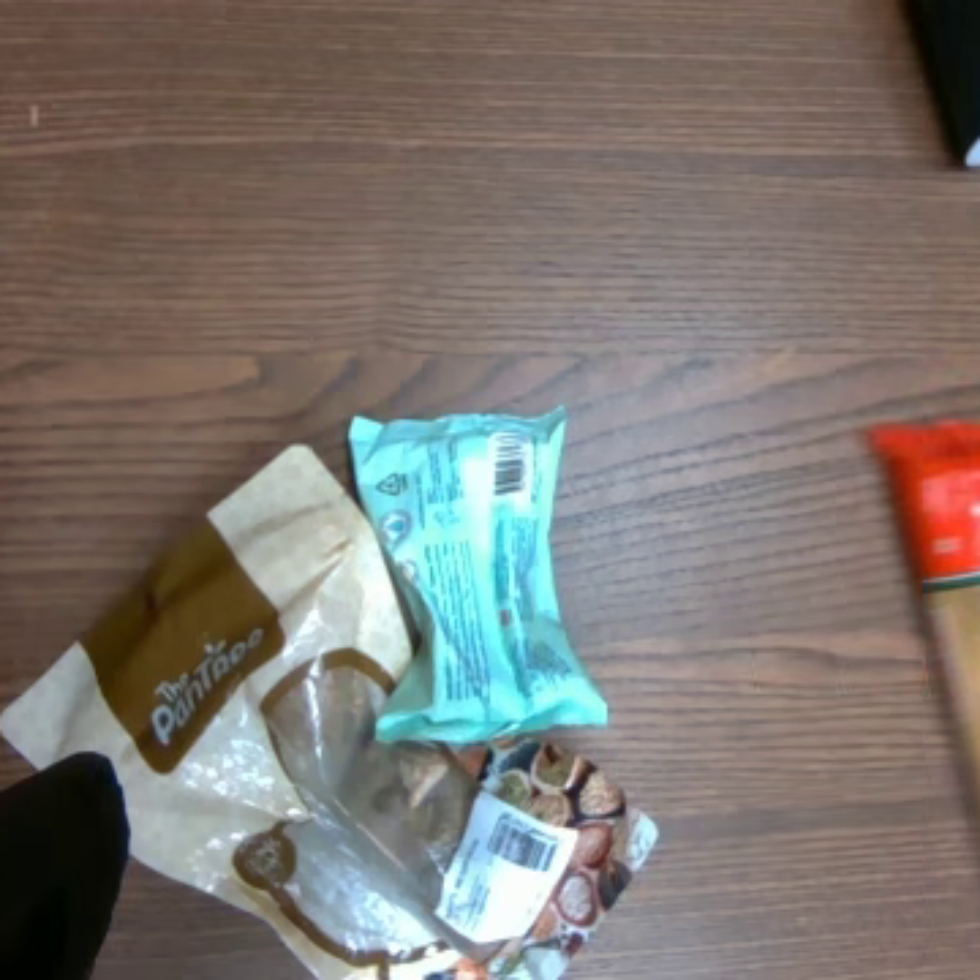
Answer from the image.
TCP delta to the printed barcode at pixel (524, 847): 1 inch left, then 7 inches down, then 6 inches forward
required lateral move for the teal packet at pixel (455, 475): Left
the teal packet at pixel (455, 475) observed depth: 13 inches
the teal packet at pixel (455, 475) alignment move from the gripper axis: 2 inches left, then 3 inches down
